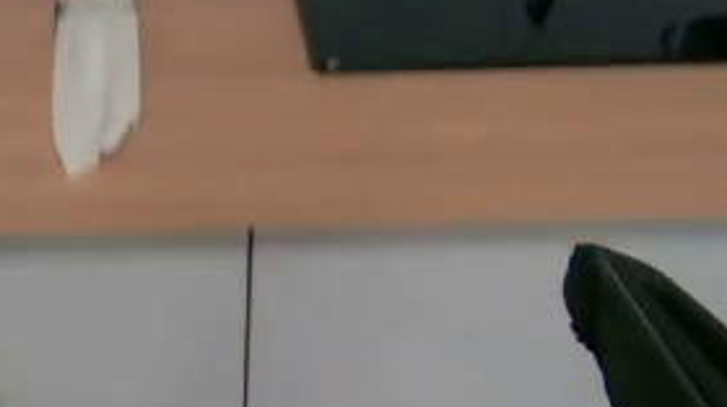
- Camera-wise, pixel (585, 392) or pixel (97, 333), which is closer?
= pixel (97, 333)
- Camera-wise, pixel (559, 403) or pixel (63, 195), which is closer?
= pixel (63, 195)
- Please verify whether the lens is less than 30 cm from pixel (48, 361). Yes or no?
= No.
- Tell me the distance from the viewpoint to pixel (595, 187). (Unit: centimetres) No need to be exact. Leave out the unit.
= 38
